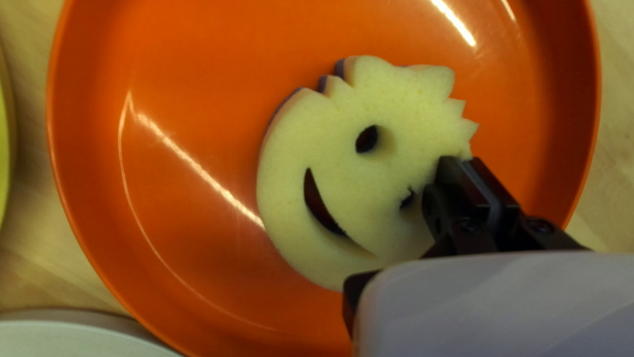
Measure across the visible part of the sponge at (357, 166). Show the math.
Real size ≈ 10.3 cm
Edge pixels: (308, 278), (403, 66)
Size in pixels = √((403 - 308)² + (278 - 66)²) = 232 px
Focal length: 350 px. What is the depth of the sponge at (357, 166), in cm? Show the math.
Depth = focal length · real size / size in pixels = 350 · 10.3 / 232 = 15.5 cm
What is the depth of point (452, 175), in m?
0.14
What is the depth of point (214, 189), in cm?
18.1
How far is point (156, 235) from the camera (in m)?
0.18
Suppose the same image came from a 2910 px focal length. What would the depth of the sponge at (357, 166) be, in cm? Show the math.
Depth = focal length · real size / size in pixels = 2910 · 10.3 / 232 = 129.2 cm
